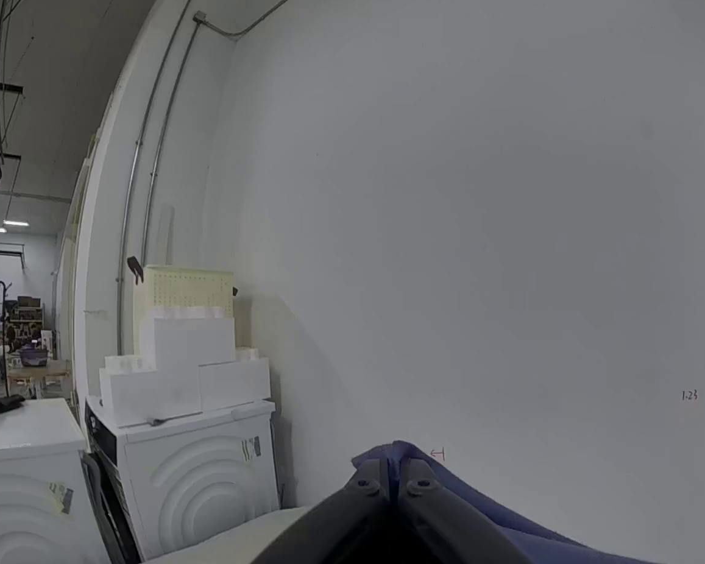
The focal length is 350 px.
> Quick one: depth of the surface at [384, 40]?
It's 115.2 cm away.
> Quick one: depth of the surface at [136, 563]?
It's 67.9 cm away.
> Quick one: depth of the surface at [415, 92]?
It's 103.4 cm away.
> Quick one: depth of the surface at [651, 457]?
It's 50.2 cm away.
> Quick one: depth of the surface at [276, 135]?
It's 151.1 cm away.
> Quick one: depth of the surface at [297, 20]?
It's 159.7 cm away.
